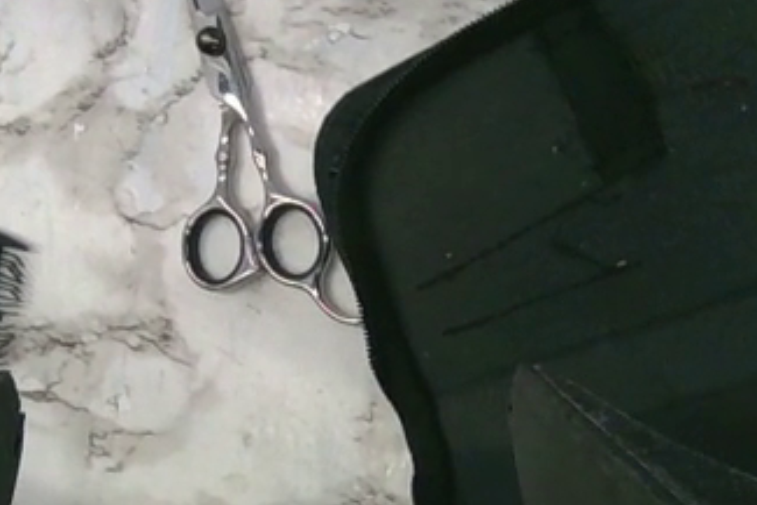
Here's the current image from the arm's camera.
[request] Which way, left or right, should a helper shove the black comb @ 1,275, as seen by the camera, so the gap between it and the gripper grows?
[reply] left
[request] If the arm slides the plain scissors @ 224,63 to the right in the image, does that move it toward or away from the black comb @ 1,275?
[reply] away from
